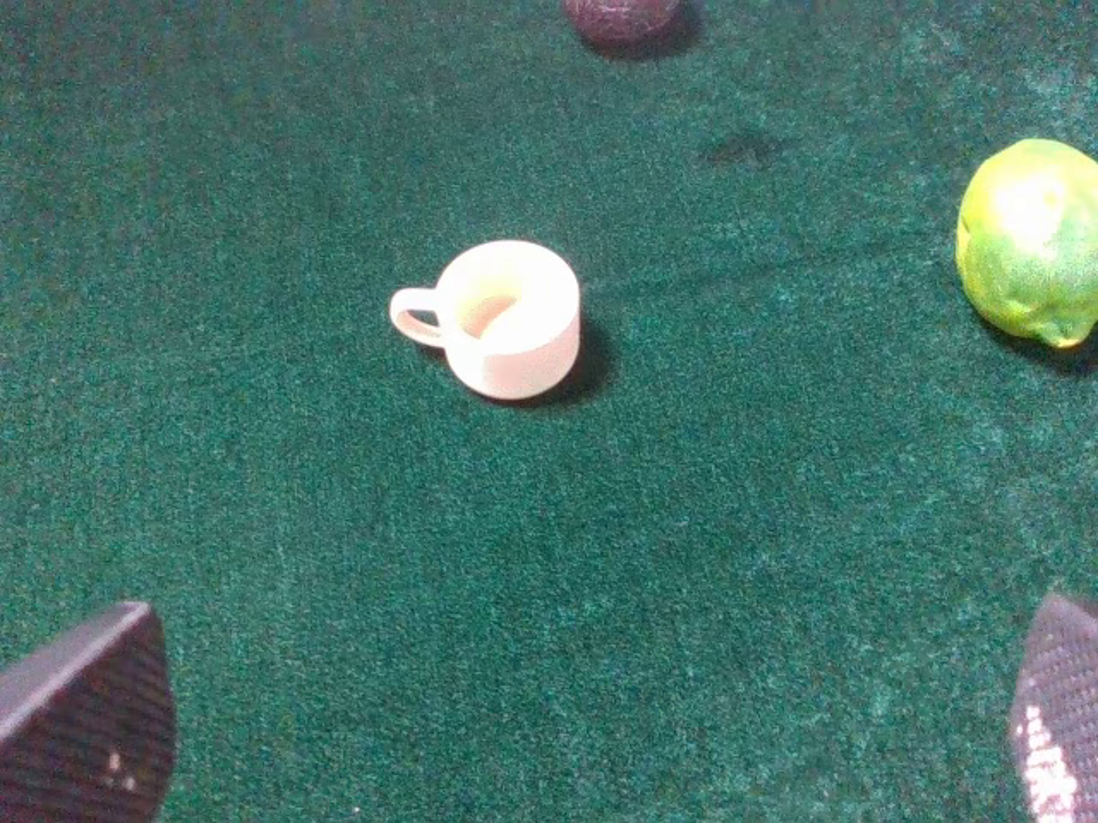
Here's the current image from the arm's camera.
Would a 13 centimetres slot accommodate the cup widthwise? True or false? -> True
